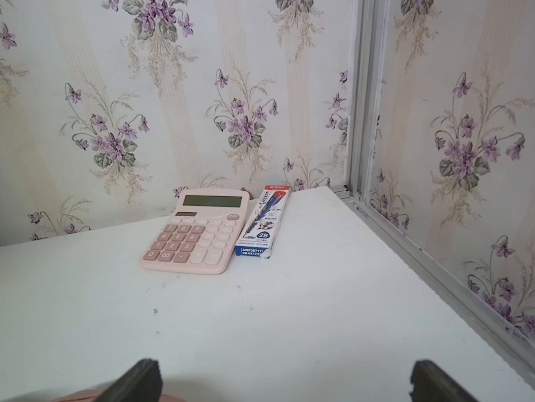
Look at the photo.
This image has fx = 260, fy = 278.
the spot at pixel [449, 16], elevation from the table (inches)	9.4
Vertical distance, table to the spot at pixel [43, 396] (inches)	0.0
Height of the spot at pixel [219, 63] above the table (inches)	8.2
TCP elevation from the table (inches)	4.9
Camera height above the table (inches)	8.6
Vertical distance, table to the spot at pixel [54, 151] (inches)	4.4
